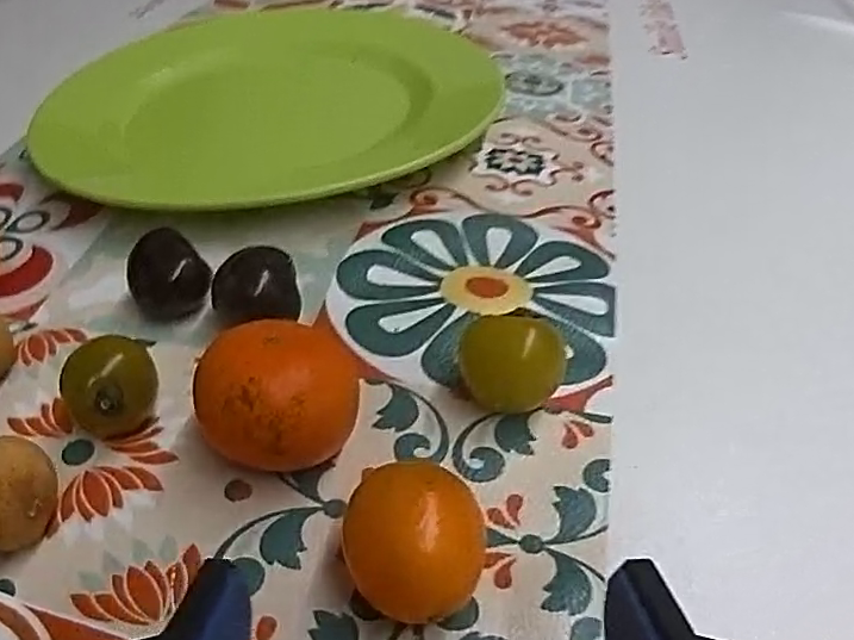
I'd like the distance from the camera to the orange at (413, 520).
148 mm
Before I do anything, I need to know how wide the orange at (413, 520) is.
30 mm
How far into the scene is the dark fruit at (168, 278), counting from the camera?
214 mm
